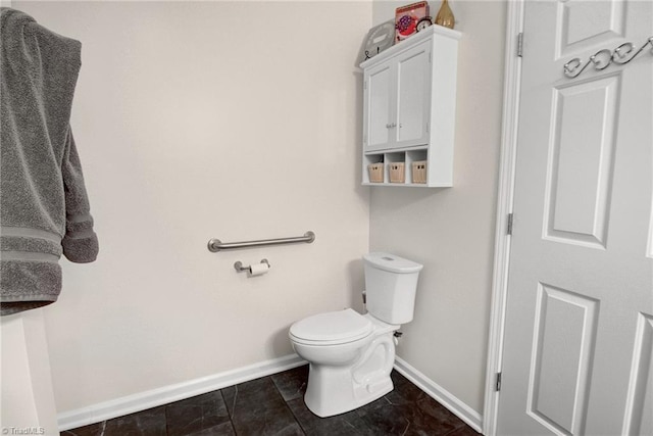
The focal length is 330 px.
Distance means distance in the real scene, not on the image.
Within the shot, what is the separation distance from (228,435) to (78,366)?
0.80 metres

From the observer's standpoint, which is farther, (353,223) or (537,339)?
(353,223)

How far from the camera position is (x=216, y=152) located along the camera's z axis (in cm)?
177

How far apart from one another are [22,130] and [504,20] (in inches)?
64.8

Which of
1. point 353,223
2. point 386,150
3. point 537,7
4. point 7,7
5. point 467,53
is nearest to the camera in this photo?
point 7,7

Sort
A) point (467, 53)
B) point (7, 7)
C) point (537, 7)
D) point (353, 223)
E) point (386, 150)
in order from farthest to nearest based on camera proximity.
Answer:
point (353, 223), point (386, 150), point (467, 53), point (537, 7), point (7, 7)

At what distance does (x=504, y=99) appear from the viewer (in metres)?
1.34

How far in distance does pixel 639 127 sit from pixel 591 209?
270mm

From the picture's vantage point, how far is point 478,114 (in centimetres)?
147

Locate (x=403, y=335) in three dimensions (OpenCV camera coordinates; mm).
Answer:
(474, 722, 2053)

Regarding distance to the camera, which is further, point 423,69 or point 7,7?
point 423,69

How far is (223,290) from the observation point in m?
1.88

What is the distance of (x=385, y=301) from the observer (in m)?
1.84

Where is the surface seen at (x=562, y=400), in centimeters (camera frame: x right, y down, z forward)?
(87, 67, 123)

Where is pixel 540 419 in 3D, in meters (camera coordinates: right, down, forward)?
(0.85, 0.80, 1.32)

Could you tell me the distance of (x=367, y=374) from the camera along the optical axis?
1.86 meters

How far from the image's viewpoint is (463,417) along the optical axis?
164 cm

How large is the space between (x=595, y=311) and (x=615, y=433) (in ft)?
1.27

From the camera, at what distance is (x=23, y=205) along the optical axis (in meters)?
0.77

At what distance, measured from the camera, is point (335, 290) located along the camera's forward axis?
2217mm

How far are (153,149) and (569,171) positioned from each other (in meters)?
1.76

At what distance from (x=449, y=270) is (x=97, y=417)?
1.90 metres

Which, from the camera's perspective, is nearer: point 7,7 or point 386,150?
point 7,7
